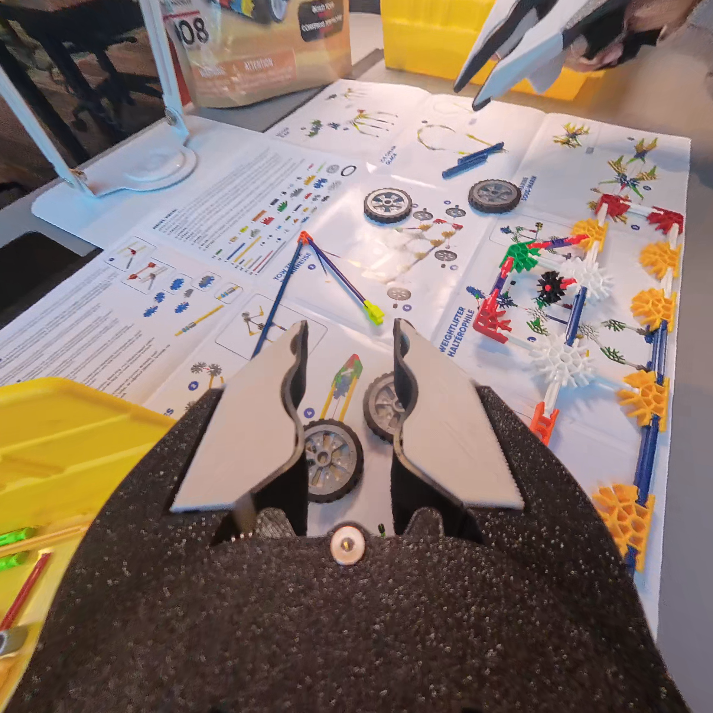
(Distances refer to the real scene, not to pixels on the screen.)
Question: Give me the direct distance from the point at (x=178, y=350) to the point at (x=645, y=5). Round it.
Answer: 0.43 meters

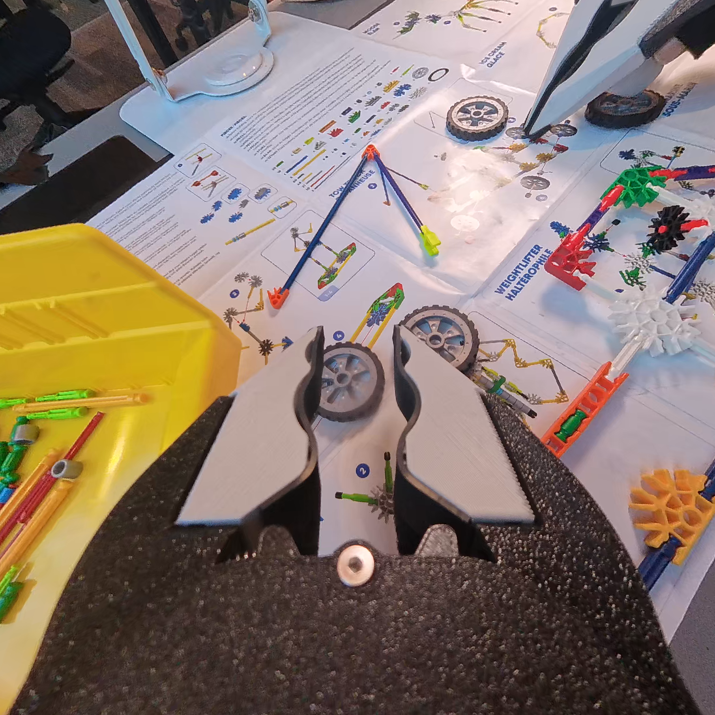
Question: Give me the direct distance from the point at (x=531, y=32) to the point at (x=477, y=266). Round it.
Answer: 0.26 meters

